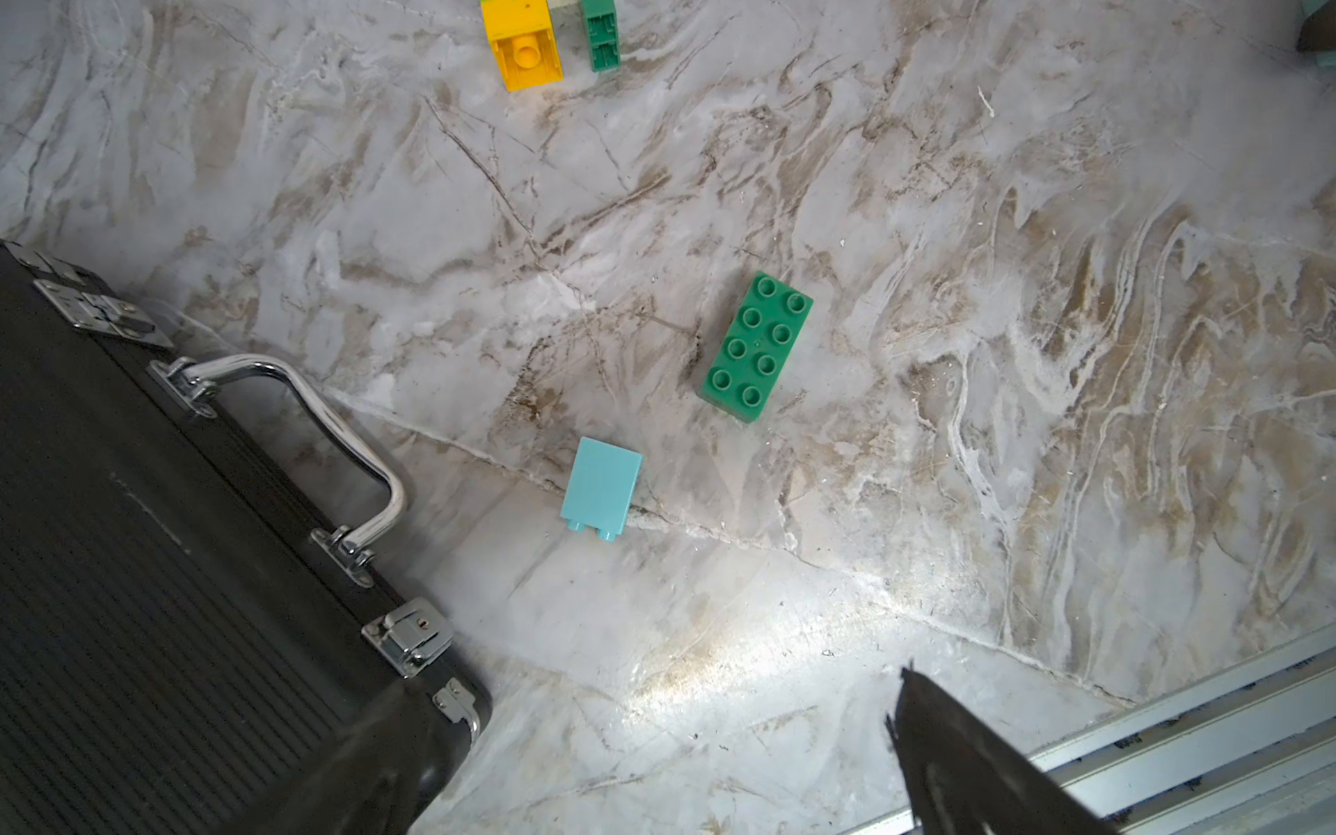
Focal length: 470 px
The real-world length of the long dark green brick comes to approximately 6.6 centimetres.
Side to side, the width of the long dark green brick is about 3.2 centimetres.
The camera's distance to the long dark green brick comes out to 23.0 centimetres.
The black ribbed case lies at roughly 17.5 centimetres from the camera.
